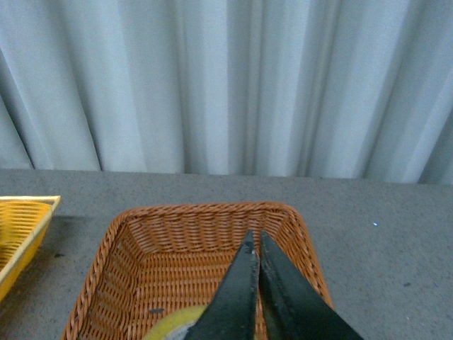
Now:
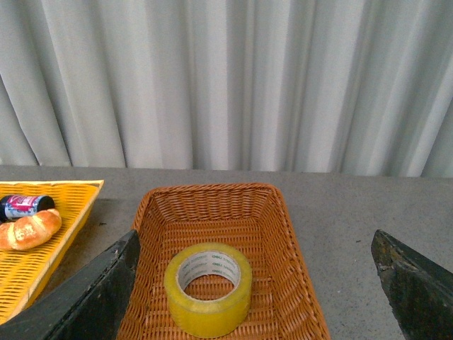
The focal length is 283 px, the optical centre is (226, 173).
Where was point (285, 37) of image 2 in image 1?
out of view
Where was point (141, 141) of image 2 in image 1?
[118, 139]
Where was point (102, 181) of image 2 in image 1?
[59, 197]
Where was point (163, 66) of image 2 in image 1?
[142, 41]
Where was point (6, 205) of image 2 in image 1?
out of view
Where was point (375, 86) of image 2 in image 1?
[422, 69]
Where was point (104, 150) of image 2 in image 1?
[72, 150]
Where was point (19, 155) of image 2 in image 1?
out of view
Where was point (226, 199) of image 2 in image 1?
[226, 224]
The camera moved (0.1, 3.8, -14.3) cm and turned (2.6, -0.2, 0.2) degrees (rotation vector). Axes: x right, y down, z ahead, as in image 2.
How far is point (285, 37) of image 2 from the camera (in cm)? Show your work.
Same point in image 1: out of view, so can't triangulate
Estimated depth ≈ 56.1 cm
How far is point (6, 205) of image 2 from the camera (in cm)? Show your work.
Same point in image 1: out of view, so can't triangulate
Estimated depth ≈ 51.0 cm
